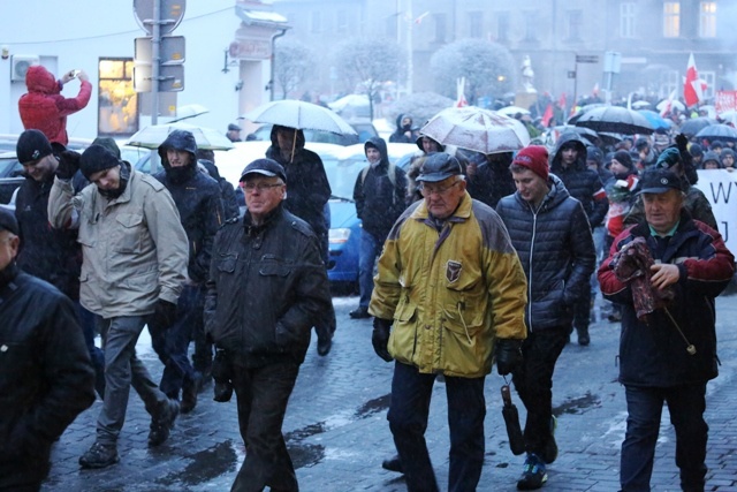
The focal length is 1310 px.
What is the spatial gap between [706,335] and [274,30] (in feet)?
99.8

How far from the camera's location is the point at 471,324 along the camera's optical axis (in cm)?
621

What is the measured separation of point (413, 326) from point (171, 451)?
90.1 inches

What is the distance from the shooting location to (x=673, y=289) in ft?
19.6

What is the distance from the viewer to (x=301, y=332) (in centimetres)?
620

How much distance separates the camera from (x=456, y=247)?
6207 millimetres

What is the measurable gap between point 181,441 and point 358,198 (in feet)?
18.2

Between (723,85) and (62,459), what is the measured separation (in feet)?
240

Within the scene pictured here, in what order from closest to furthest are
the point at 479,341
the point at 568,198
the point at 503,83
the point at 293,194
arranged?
the point at 479,341 < the point at 568,198 < the point at 293,194 < the point at 503,83

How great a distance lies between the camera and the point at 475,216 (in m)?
6.30

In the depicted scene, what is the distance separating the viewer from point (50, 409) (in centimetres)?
421

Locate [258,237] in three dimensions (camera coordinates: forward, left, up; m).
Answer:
(6.26, 0.53, 0.04)

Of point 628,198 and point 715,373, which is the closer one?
point 715,373

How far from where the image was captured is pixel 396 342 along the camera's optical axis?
6332mm

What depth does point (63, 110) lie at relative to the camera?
1036 cm

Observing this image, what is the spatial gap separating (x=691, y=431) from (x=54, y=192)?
3883 mm

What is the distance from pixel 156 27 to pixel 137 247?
621 cm

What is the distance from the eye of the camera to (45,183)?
26.2ft

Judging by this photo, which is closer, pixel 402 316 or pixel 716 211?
pixel 402 316

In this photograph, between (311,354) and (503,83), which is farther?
(503,83)

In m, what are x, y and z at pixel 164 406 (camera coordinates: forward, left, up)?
(7.89, 1.23, -0.97)

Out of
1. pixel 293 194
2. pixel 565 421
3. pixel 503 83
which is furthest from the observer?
pixel 503 83

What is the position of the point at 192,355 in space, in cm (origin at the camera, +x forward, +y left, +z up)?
(994, 133, -83)
